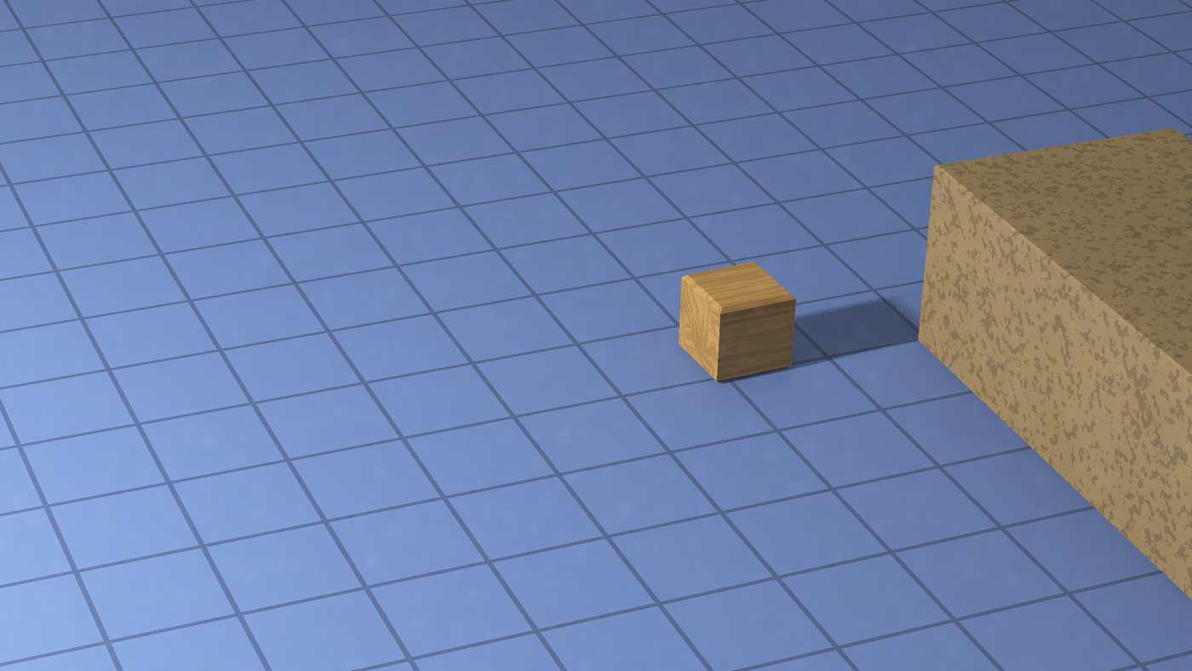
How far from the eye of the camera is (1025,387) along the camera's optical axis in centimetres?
82.6

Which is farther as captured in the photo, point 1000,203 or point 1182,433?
point 1000,203

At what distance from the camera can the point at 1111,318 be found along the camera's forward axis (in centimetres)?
77.2

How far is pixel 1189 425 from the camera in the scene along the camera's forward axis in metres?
0.74

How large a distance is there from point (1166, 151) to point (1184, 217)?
0.05m

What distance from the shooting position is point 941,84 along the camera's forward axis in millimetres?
1083

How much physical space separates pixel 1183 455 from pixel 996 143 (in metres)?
0.31

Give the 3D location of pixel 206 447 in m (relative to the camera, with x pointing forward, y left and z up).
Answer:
(0.818, 0.120, -0.034)

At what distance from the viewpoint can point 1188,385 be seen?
0.74 meters

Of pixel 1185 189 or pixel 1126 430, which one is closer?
pixel 1126 430

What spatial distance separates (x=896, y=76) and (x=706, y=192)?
0.466 ft

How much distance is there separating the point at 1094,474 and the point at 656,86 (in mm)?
337

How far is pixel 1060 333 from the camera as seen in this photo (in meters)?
0.80

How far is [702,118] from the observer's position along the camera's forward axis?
1.05 m

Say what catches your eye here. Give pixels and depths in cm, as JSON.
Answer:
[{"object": "cube", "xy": [736, 321], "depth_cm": 85.1}]

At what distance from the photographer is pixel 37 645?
724 millimetres

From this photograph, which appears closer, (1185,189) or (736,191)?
(1185,189)

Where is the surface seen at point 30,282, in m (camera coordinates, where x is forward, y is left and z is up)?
(0.911, 0.194, 0.018)
